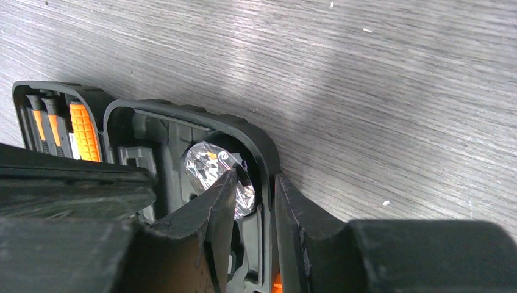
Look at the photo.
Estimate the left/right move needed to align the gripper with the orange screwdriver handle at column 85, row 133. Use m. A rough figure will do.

left 0.14 m

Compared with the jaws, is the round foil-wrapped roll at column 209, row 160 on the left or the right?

left

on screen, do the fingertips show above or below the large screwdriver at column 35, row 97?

below

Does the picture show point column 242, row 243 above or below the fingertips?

below

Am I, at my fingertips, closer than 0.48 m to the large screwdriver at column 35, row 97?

yes

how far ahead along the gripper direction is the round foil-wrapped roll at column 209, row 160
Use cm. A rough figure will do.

1 cm

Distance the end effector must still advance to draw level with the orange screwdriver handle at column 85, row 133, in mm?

63 mm

